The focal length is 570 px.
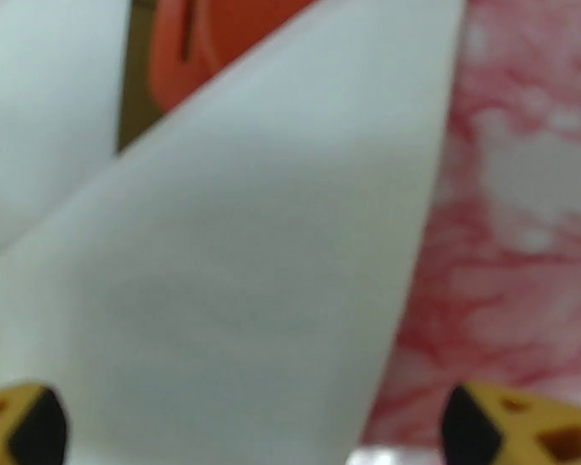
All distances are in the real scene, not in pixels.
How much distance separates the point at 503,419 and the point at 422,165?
5.0 centimetres

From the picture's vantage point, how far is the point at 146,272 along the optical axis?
0.11m

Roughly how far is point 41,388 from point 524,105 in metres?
0.11

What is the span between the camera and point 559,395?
11.6 cm

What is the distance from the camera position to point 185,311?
0.11 metres

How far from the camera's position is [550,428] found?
7.5cm

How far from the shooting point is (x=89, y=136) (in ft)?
0.37

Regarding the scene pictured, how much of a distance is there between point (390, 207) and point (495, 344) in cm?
4.1

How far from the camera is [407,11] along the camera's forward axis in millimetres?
98

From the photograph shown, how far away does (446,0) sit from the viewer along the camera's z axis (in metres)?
0.10

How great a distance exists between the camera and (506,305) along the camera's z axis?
0.11m

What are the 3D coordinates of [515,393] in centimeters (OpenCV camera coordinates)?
(3.8, 2.9, 8.7)

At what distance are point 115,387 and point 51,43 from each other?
7.5 centimetres

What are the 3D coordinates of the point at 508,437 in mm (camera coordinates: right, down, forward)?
(32, 31, 74)

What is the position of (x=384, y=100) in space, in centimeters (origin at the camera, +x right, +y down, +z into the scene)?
(1.7, -2.4, 10.1)

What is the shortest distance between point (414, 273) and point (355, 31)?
49 millimetres

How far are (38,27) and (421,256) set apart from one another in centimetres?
9.6

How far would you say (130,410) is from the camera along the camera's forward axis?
0.11 metres
